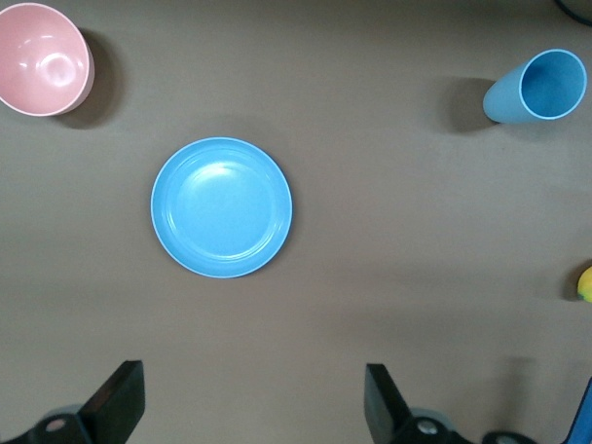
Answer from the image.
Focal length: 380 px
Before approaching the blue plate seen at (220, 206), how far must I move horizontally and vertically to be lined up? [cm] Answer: left 7.5 cm; up 5.6 cm
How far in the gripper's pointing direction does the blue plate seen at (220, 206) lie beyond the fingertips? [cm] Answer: 39.1 cm
